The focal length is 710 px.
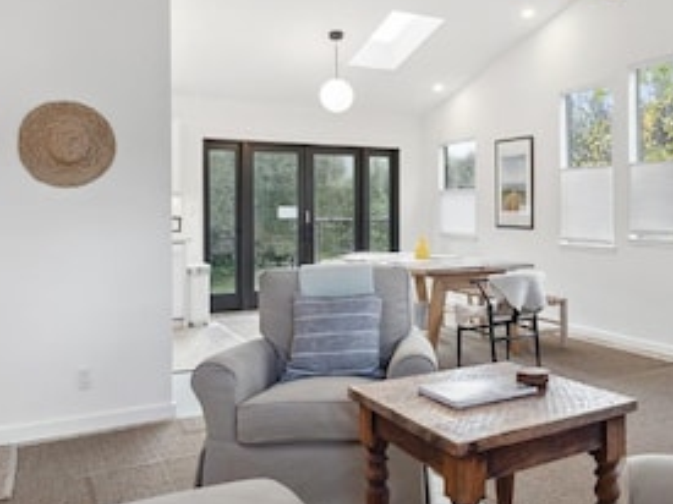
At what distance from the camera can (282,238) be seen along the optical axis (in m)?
8.55

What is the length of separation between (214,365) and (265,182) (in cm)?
585

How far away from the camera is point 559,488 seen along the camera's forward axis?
2.85 meters

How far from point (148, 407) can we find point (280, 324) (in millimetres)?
1432

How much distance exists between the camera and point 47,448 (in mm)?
3873

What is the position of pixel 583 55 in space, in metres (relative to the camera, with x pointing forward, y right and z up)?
(6.05, 2.25, 1.79)

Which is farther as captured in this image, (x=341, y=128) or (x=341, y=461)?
(x=341, y=128)

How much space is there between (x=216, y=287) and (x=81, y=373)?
13.8ft

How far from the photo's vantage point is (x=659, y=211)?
5264 millimetres

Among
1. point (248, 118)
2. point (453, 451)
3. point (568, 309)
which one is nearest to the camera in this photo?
point (453, 451)

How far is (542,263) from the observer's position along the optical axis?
674cm

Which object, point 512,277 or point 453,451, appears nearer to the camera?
point 453,451

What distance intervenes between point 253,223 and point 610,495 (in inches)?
267

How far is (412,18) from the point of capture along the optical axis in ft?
22.8

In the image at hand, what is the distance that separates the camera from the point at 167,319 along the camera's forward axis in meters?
4.27

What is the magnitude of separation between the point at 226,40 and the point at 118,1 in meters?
2.65

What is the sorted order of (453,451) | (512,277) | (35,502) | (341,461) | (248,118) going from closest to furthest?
(453,451) < (341,461) < (35,502) < (512,277) < (248,118)

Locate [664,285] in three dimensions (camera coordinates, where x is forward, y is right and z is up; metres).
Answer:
(5.23, 2.60, -0.27)

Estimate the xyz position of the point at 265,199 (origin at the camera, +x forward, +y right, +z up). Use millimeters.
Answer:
(8470, -755, 622)

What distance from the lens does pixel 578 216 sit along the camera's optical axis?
245 inches

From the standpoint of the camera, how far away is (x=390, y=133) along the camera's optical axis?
889 centimetres

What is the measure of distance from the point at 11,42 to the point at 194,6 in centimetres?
235
